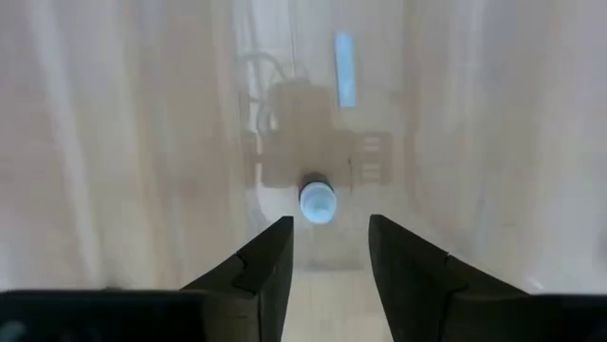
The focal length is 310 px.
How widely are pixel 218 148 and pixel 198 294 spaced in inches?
6.12

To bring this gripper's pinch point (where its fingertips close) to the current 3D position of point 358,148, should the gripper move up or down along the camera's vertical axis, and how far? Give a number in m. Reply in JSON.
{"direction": "up", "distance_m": 0.034}

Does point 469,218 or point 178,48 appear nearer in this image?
point 178,48

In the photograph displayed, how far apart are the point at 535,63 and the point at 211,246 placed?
226 mm

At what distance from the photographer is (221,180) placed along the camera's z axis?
0.186 metres

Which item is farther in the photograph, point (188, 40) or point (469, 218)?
point (469, 218)

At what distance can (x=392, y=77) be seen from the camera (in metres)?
0.179

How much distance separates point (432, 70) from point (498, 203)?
0.312 ft

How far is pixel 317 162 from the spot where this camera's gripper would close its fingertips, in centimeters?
8.1

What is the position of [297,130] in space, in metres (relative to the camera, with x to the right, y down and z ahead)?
(-0.005, -0.026, 0.182)

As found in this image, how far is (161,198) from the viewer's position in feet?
0.610

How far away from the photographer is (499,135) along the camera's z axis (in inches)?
7.39

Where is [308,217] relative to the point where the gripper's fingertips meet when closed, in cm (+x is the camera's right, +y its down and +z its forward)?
(-0.9, 0.2, 4.2)

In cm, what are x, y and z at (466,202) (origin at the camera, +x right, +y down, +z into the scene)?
(10.2, 1.8, 19.5)

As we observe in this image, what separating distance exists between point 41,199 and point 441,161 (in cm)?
24.5

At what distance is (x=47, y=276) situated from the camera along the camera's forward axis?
19.2 cm

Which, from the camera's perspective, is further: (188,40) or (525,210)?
(525,210)

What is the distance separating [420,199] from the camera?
0.194 metres

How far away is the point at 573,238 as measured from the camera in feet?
0.666

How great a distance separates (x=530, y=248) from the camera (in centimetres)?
20.3

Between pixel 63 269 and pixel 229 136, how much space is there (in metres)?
0.136

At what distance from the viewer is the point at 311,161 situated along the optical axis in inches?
7.33

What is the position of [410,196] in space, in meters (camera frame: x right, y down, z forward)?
(0.065, 0.014, 0.193)

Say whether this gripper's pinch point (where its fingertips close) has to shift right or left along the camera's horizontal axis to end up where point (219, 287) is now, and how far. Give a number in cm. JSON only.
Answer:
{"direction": "left", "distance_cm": 2.7}

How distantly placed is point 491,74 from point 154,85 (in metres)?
0.197
